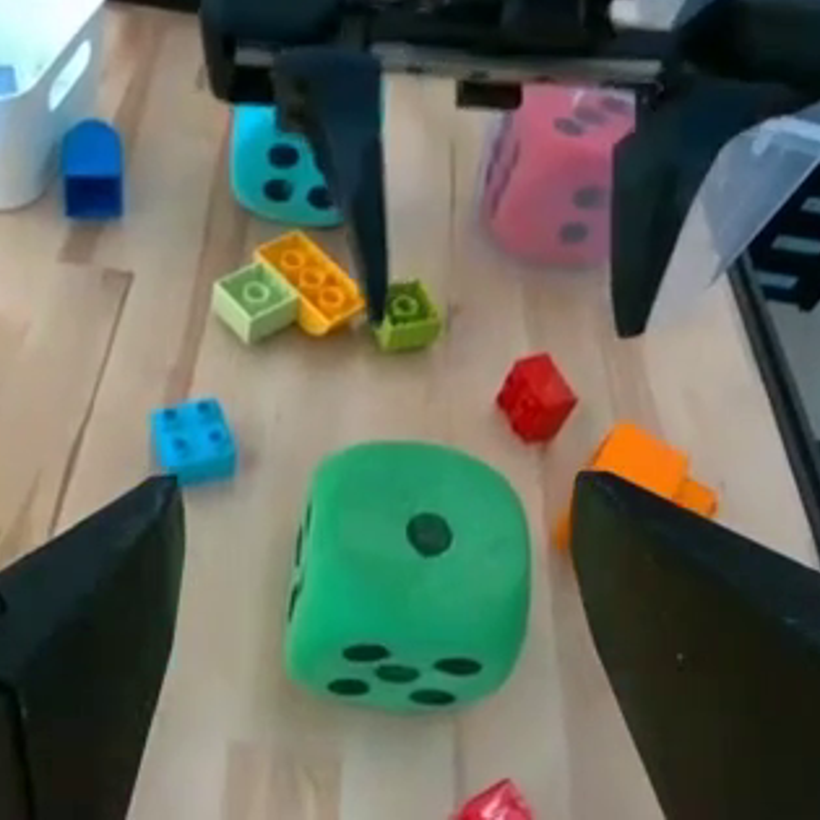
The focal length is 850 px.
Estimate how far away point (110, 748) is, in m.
0.078
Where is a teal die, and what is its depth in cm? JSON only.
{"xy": [415, 550], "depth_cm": 29.6}
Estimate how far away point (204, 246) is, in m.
0.489
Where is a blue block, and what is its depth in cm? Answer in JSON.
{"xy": [193, 443], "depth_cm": 38.0}
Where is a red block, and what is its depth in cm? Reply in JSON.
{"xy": [537, 394], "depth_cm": 41.3}
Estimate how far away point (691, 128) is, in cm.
24.2
